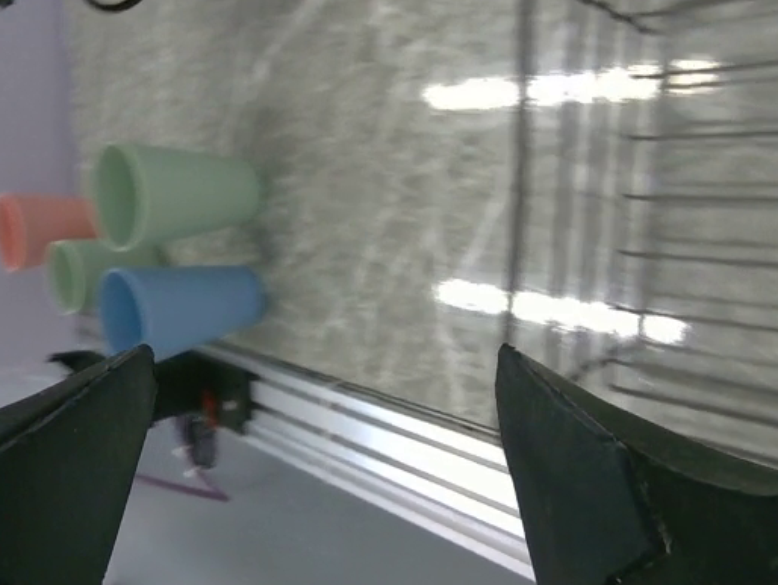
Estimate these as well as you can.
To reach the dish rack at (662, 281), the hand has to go right.
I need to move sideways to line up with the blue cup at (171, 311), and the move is 5.4 inches to the left.
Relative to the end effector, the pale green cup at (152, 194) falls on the left.
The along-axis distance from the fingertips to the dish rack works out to 5.2 inches.
